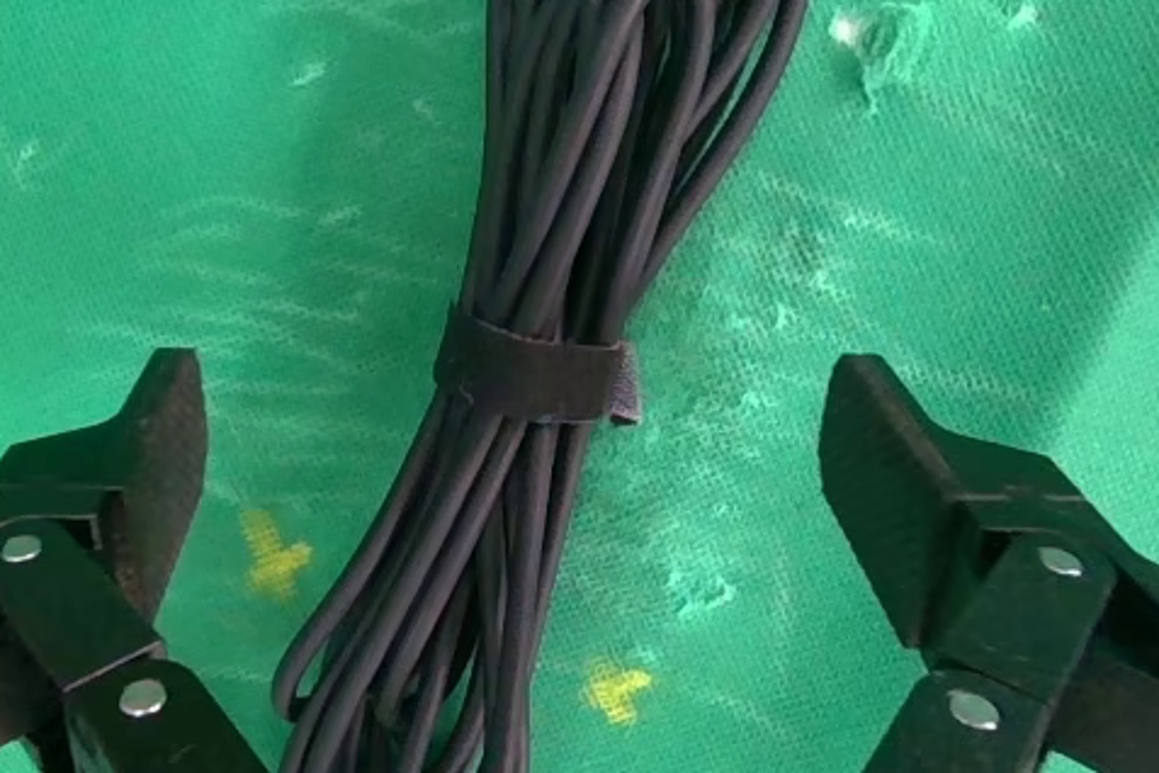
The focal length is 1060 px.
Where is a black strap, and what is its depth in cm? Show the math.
Location: (543, 382)
Opposite edges: (531, 421), (547, 344)
Size in pixels = sqrt((547 - 531)^2 + (421 - 344)^2) = 79 px
Actual size: about 1.1 cm
Depth = focal length * actual size / size in pixels = 1060 * 1.1 / 79 = 14.8 cm
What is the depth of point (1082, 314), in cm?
17.7
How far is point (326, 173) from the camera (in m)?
0.17
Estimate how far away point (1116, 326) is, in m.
0.18
